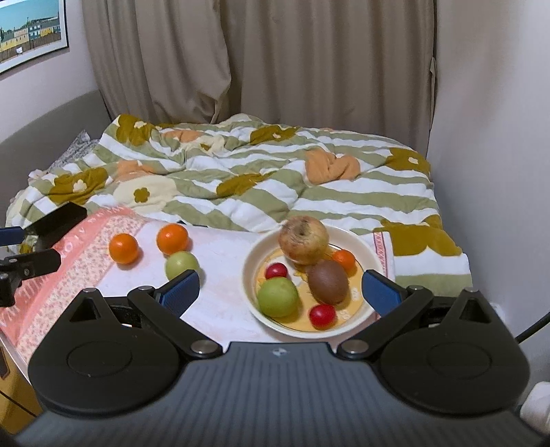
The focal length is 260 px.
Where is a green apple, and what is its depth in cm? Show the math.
Location: (278, 298)
Edge pixels: (258, 302), (298, 292)
Apparent span = sqrt((298 - 258)**2 + (302 - 292)**2) = 41 px
Physical span ~ 5.1 cm
Distance from the camera = focal length * physical span / apparent span = 260 * 5.1 / 41 = 32.3 cm
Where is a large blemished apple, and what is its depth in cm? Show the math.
Location: (302, 241)
Edge pixels: (280, 249), (327, 230)
Apparent span = sqrt((327 - 280)**2 + (249 - 230)**2) = 51 px
Physical span ~ 7.0 cm
Distance from the camera = focal length * physical span / apparent span = 260 * 7.0 / 51 = 35.7 cm
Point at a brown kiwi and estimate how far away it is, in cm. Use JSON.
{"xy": [326, 283], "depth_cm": 31.3}
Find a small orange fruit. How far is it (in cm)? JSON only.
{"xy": [344, 259], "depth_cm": 35.2}
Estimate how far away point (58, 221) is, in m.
0.730
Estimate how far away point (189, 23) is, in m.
1.048
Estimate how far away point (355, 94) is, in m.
1.258
